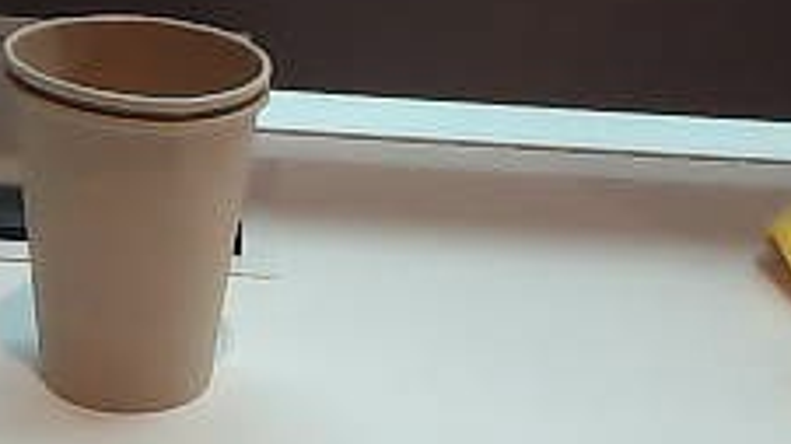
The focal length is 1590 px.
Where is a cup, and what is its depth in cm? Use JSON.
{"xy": [138, 103], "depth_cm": 41.0}
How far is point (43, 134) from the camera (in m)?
0.427
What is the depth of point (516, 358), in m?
0.514
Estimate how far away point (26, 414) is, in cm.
46.1
